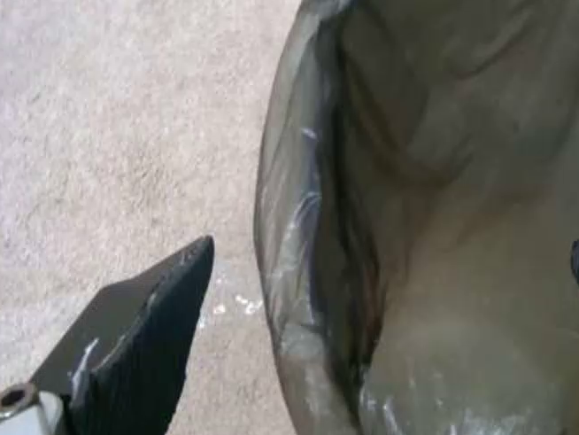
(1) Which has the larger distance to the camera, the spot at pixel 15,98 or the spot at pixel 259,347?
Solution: The farther one is the spot at pixel 15,98.
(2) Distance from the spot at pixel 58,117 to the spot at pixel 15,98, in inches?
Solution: 1.9in or so.
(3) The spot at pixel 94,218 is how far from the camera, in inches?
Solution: Looks like 15.2in.
